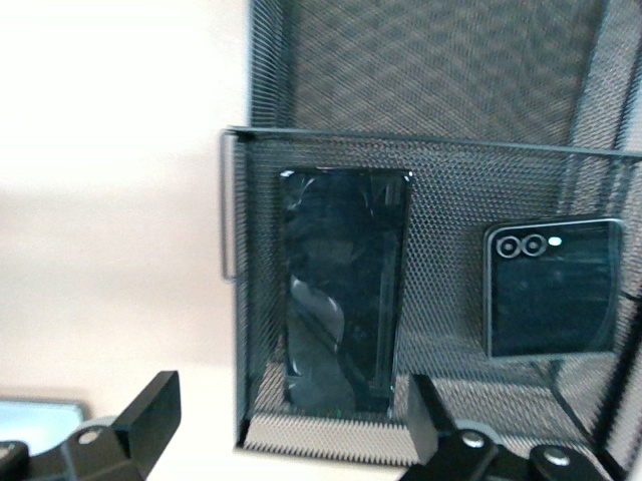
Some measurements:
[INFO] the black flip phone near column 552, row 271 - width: 7.3 cm.
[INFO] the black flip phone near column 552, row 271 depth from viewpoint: 21.5 cm.
